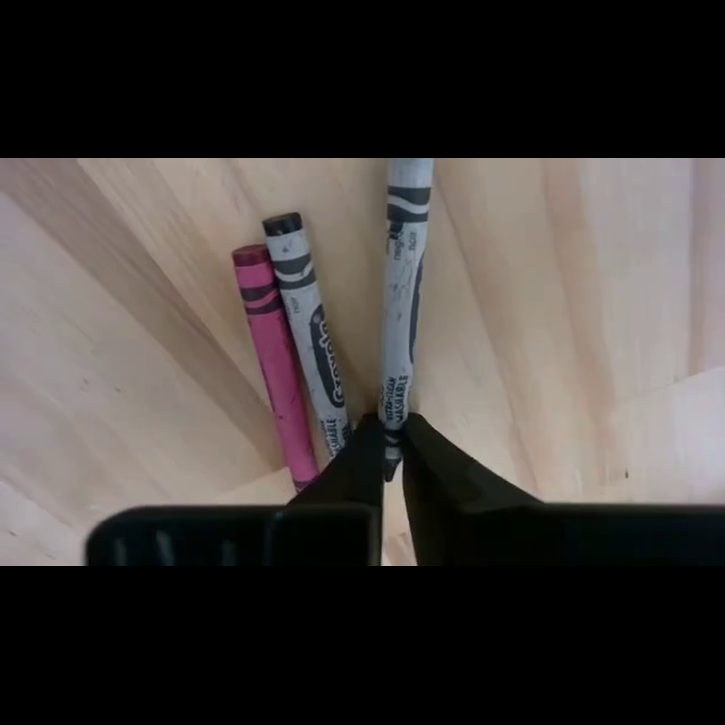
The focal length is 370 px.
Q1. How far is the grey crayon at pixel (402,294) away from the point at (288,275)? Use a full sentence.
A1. Going straight from the grey crayon at pixel (402,294) to the point at (288,275) covers 24 mm.

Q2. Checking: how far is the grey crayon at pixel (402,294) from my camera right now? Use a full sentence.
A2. The photo places the grey crayon at pixel (402,294) at a depth of 79 mm.

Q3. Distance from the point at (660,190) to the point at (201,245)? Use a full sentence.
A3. The Euclidean distance from the point at (201,245) to the point at (660,190) measures 98 mm.

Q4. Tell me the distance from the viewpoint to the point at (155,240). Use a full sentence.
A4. Measured from the camera, the point at (155,240) is 78 mm away.

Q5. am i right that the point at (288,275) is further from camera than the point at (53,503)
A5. no

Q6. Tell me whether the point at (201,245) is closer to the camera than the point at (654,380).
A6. yes

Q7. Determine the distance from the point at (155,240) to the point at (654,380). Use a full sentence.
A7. The distance of the point at (155,240) from the point at (654,380) is about 131 mm.

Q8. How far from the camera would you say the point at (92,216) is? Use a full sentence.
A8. In camera coordinates, the point at (92,216) has a depth of 75 mm.

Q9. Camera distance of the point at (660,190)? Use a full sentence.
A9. From the lens, the point at (660,190) is about 76 mm away.

